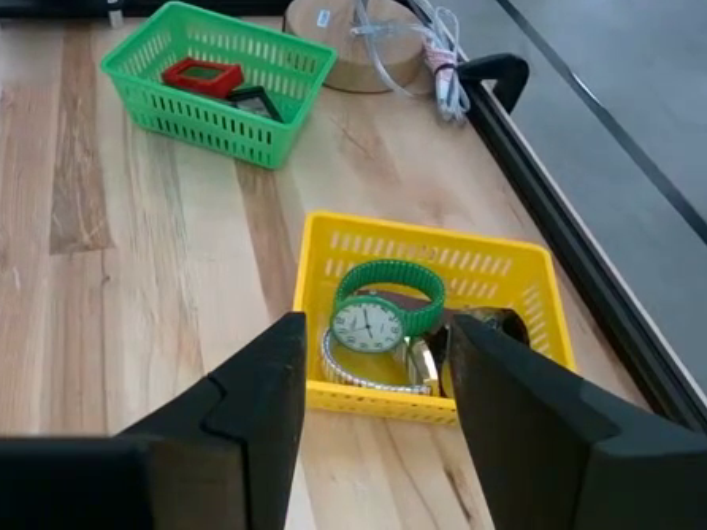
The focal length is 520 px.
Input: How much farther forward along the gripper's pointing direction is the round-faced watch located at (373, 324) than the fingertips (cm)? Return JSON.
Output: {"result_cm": 16.0}
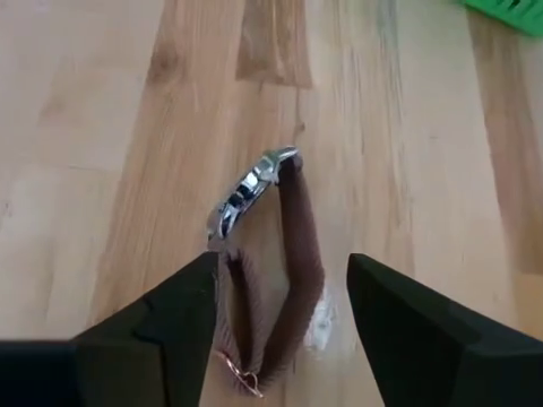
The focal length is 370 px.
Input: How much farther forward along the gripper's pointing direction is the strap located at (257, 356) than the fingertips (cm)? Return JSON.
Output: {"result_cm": 1.2}
